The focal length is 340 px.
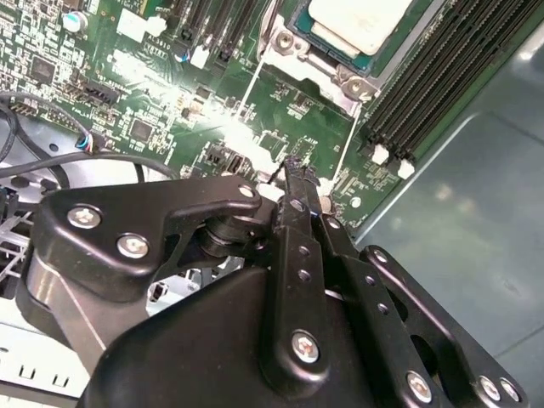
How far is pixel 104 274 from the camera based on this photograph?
0.210ft

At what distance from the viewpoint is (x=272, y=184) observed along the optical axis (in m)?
0.155

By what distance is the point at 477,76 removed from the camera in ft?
0.618

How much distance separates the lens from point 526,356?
122 millimetres

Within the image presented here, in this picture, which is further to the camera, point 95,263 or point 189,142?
point 189,142

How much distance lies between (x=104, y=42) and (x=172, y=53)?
35 millimetres

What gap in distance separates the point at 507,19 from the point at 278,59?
0.398 feet

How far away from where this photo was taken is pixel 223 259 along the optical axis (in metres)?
0.110

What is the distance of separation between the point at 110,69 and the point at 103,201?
138 millimetres

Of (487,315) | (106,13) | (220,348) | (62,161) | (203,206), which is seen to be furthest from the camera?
(62,161)

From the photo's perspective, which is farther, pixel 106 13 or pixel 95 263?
pixel 106 13

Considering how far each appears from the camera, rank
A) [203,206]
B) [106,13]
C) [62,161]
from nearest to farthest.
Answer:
1. [203,206]
2. [106,13]
3. [62,161]

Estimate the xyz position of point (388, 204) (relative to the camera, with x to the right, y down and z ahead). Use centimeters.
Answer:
(8.1, 0.1, 23.0)

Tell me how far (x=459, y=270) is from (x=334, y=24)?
0.136m

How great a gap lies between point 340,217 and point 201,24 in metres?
0.151

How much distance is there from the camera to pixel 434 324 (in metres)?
0.098

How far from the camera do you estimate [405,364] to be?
7.0cm

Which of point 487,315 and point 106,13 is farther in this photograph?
point 106,13

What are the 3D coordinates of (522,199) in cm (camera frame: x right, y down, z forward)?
(11.2, -0.1, 14.9)

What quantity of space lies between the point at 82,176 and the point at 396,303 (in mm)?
220

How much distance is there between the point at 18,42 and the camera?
0.572 ft

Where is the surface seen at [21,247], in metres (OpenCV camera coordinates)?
(-0.149, 0.027, 0.199)

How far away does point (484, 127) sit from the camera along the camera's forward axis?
184 millimetres
